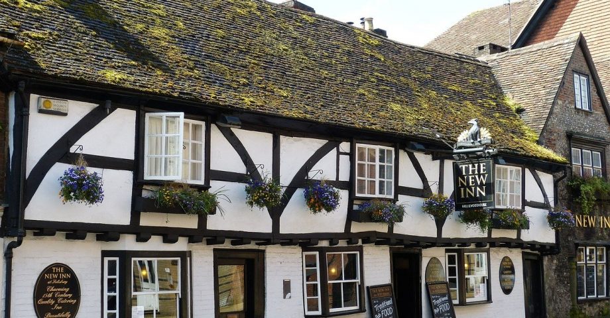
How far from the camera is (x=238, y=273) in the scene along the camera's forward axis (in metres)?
15.4

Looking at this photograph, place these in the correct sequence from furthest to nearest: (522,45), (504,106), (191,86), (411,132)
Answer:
(522,45) → (504,106) → (411,132) → (191,86)

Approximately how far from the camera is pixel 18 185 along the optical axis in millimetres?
11820

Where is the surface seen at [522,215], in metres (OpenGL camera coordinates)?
(5.33, -1.39, -20.30)

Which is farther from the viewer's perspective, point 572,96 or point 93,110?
point 572,96

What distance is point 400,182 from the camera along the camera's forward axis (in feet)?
59.2

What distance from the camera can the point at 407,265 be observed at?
1934 cm

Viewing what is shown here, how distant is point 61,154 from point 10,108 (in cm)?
102

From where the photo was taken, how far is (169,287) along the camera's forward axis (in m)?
13.9

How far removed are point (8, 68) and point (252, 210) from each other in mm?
5096

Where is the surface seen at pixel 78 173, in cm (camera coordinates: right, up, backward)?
(-329, -22, -1204)

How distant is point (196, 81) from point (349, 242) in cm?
478

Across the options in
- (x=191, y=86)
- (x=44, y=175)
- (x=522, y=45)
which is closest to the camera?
(x=44, y=175)

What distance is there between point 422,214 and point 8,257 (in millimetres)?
9524

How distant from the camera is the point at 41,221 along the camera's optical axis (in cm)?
1202

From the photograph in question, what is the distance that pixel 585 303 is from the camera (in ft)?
75.2

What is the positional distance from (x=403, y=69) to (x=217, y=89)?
8276 millimetres

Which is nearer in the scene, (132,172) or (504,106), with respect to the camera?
(132,172)

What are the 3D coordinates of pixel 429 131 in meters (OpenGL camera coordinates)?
(2.81, 0.62, -18.62)

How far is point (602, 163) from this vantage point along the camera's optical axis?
80.0 feet

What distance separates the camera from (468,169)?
18484mm

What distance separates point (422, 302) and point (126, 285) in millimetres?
8005

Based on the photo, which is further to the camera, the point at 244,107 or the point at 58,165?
the point at 244,107
